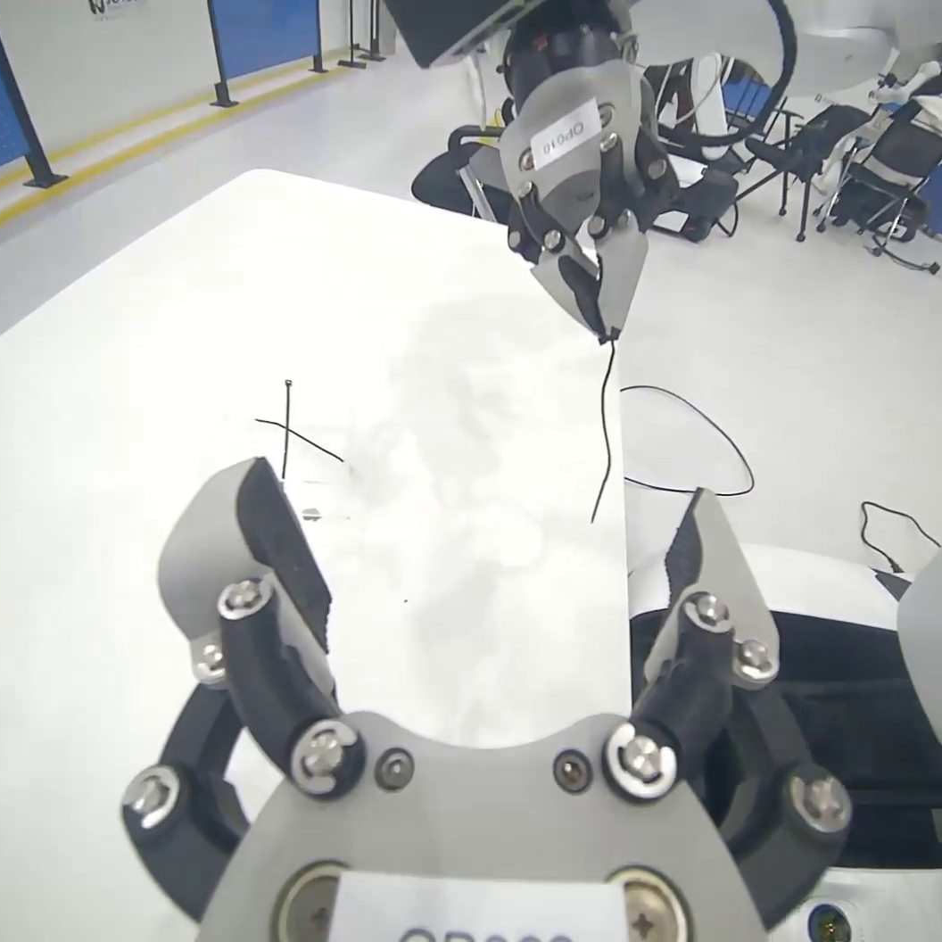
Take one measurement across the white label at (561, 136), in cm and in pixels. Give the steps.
Physical size ≈ 3.4 cm
Opposite edges: (533, 154), (598, 114)
Apparent size = sqrt((598 - 533)^2 + (154 - 114)^2) = 76 px
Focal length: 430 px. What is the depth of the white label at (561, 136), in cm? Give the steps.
Distance from the camera = focal length * physical size / apparent size = 430 * 3.4 / 76 = 19.2 cm
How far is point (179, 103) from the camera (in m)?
2.188
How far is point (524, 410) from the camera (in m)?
0.416
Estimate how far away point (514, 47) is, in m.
0.204
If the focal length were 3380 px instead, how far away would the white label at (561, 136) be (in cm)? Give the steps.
Distance from the camera = focal length * physical size / apparent size = 3380 * 3.4 / 76 = 151.2 cm
